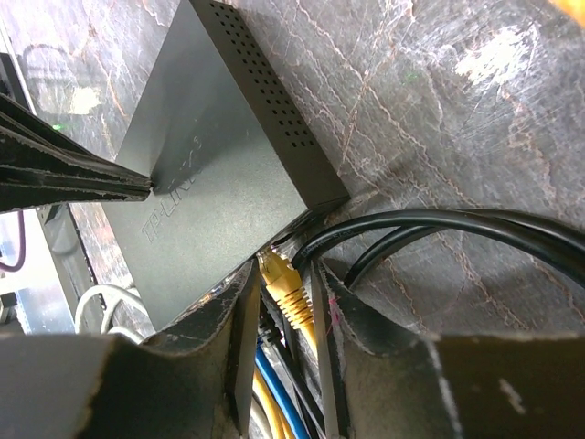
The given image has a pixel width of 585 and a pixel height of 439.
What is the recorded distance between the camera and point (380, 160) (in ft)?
0.41

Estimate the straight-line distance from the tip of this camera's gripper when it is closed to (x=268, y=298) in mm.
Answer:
33

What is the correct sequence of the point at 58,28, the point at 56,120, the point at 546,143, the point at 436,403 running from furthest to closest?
1. the point at 56,120
2. the point at 58,28
3. the point at 546,143
4. the point at 436,403

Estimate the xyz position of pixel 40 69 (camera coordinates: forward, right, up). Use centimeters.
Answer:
(35.2, -24.9, 15.0)

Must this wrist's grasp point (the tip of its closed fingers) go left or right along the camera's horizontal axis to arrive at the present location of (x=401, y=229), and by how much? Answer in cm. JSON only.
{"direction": "right", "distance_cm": 3.9}

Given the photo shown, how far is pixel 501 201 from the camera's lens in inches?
3.98

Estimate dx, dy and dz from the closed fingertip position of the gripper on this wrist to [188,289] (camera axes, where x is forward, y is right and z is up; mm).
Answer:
(35, -51, -15)

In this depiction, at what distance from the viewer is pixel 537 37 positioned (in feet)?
0.29

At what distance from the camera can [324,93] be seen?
0.13 meters

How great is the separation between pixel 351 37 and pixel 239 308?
9.6cm

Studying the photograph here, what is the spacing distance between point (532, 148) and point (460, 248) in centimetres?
3.5

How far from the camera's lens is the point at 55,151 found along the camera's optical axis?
14.2 centimetres

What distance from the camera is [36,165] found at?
136 mm

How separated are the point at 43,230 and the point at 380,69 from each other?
485 mm

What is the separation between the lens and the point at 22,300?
2.225 ft

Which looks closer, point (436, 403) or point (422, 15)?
point (436, 403)

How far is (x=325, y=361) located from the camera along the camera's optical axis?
3.72 inches

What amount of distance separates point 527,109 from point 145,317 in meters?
0.29

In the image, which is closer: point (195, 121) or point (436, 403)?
point (436, 403)

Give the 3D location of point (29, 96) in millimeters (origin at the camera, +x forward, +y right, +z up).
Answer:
(395, -292, 138)

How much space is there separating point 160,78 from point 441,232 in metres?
0.14

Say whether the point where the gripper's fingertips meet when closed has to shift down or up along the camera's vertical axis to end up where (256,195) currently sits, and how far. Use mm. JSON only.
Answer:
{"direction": "up", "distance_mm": 30}

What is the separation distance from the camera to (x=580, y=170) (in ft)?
0.29

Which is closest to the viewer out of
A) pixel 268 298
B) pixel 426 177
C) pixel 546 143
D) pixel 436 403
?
pixel 436 403

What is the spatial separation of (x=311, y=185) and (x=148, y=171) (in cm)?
10.3

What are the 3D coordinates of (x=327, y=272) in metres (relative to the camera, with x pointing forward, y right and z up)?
(0.128, 0.013, -0.019)
